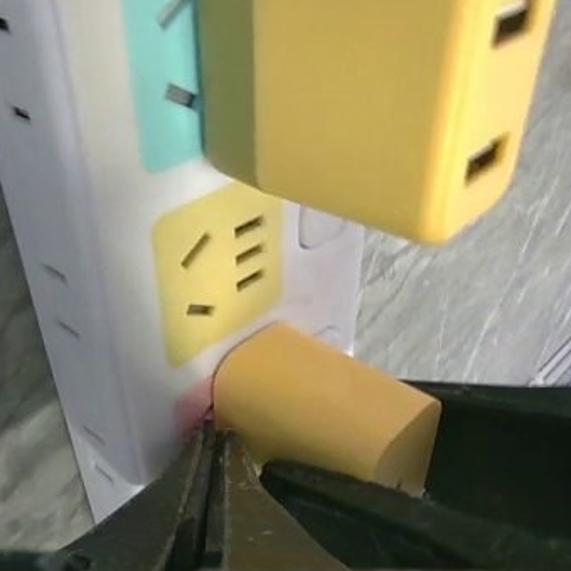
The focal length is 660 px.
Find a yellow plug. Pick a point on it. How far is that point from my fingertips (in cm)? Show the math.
Where the fingertips would meet: pixel (217, 443), depth ≈ 14.9 cm
Yellow plug: pixel (368, 83), depth ≈ 8.4 cm
Forward = object depth − fingertip depth = 8.4 − 14.9 = -6.5 cm
Right of the fingertips ≈ 2.2 cm
Down from the fingertips ≈ -5.4 cm
Total distance = √(forward² + right² + down²) = √((-6.5)² + 2.2² + (-5.4)²) = 8.7 cm
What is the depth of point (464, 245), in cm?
29.0
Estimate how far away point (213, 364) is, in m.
0.143
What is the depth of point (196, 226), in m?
0.120
